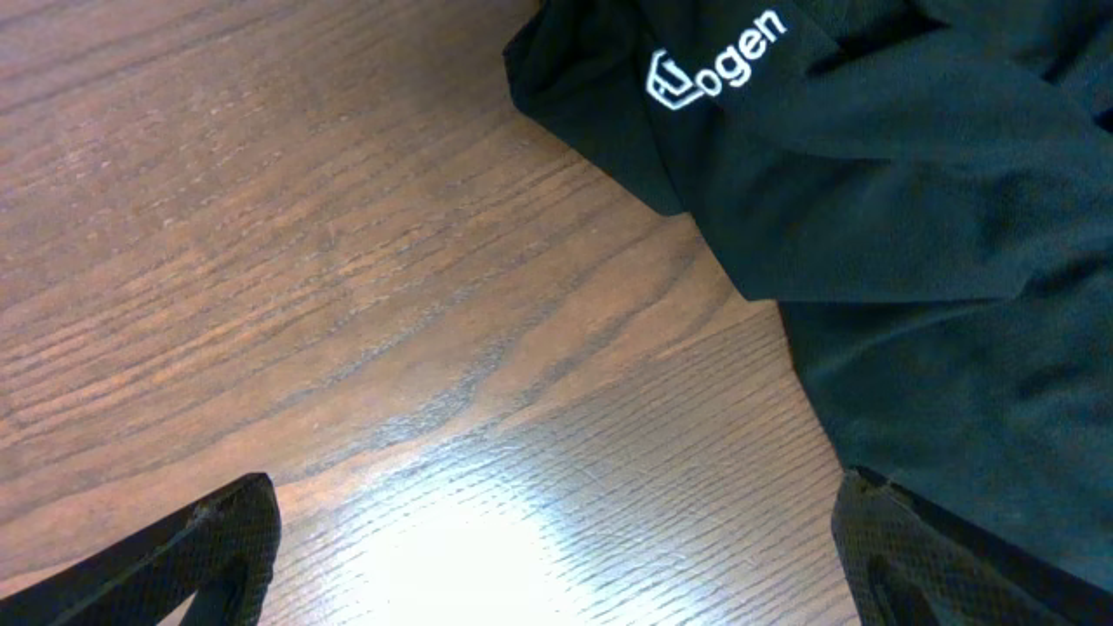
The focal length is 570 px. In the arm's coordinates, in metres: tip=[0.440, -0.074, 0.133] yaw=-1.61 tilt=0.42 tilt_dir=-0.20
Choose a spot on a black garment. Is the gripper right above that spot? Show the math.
Black garment: at (887, 176)
Where the gripper would land: (528, 390)
Gap right in the image: about 0.130 m
Gap up in the image: about 0.085 m
Image right, in the arm's axes = (cos(yaw), sin(yaw)) = (cos(-1.61), sin(-1.61)) = (-0.039, -0.999)
Image up, in the arm's axes = (-sin(yaw), cos(yaw)) = (0.999, -0.039)
Move = gap right * image right + gap up * image up = 0.130 * (-0.039, -0.999) + 0.085 * (0.999, -0.039) = (0.080, -0.133) m
New position = tip + move = (0.440, -0.074) + (0.080, -0.133) = (0.520, -0.207) m
Distance to move = sqrt(0.080^2 + (-0.133)^2) = 0.155 m
Lined up (within 0.02 m)? 0.155 >= 0.02, so no
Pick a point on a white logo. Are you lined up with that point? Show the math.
White logo: at (673, 89)
Where the gripper would land: (528, 390)
Gap right in the image: about 0.049 m
Gap up in the image: about 0.113 m
Image right, in the arm's axes = (cos(yaw), sin(yaw)) = (cos(-1.61), sin(-1.61)) = (-0.039, -0.999)
Image up, in the arm's axes = (-sin(yaw), cos(yaw)) = (0.999, -0.039)
Move = gap right * image right + gap up * image up = 0.049 * (-0.039, -0.999) + 0.113 * (0.999, -0.039) = (0.111, -0.053) m
New position = tip + move = (0.440, -0.074) + (0.111, -0.053) = (0.551, -0.127) m
Distance to move = sqrt(0.111^2 + (-0.053)^2) = 0.123 m
Lined up (within 0.02 m)? 0.123 >= 0.02, so no
